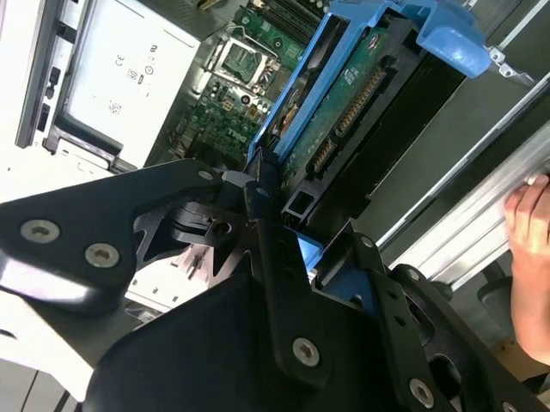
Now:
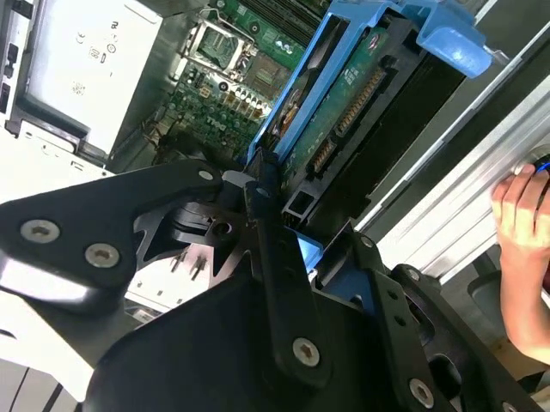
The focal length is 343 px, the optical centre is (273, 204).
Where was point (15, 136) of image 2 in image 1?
[52, 154]
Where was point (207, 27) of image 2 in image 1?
[232, 44]
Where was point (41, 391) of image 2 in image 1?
[51, 394]
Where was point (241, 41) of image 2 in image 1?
[264, 56]
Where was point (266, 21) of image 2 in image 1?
[290, 37]
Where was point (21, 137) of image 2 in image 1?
[57, 154]
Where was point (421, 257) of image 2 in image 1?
[434, 263]
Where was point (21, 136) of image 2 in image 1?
[58, 154]
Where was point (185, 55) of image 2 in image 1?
[208, 69]
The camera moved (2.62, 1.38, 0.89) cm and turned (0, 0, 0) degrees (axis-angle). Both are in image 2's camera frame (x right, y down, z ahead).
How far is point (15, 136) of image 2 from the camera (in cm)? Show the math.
Same point in image 1: (52, 154)
Lens distortion: small
Without the rotation = (52, 154) rotated by (0, 0, 0) degrees = (52, 154)
Shift in x = 52 - 15 = 37 px
Pixels from centre = 52 - 273 = -221 px
Depth = (focal length * move right - pixels from centre * move ahead) / shift = (343 * 2.62 - (-221) * 0.89) / 37 = (898.66 - (-196.69)) / 37 = 1095.35 / 37 = 29.6 cm
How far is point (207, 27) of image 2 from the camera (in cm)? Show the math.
Same point in image 1: (232, 44)
Lens distortion: small
Without the rotation = (232, 44) rotated by (0, 0, 0) degrees = (232, 44)
Shift in x = 232 - 207 = 25 px
Pixels from centre = 232 - 273 = -41 px
Depth = (focal length * move right - pixels from centre * move ahead) / shift = (343 * 2.62 - (-41) * 0.89) / 25 = (898.66 - (-36.49)) / 25 = 935.15 / 25 = 37.4 cm
